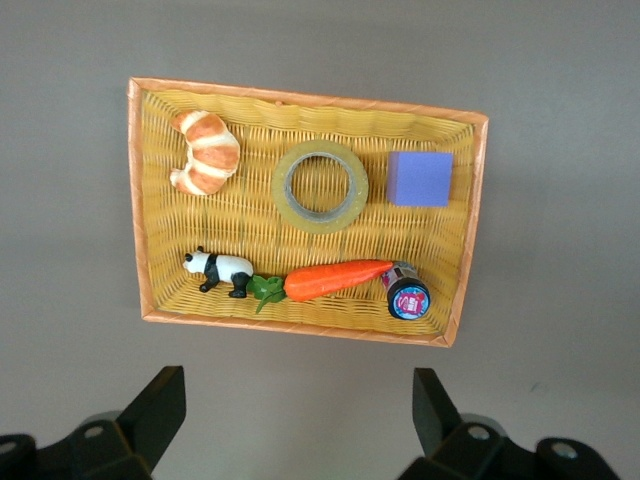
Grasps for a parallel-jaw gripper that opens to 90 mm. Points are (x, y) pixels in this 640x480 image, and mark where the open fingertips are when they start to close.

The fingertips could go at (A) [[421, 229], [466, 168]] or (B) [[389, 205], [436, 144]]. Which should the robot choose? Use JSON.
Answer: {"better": "B", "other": "slips"}

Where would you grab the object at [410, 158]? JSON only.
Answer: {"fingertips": [[413, 214], [425, 139]]}

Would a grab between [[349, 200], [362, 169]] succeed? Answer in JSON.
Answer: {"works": false, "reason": "too_narrow"}

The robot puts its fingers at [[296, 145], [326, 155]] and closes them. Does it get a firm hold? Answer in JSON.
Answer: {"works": false, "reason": "too_narrow"}

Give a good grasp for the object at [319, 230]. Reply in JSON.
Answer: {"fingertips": [[339, 185], [372, 184]]}

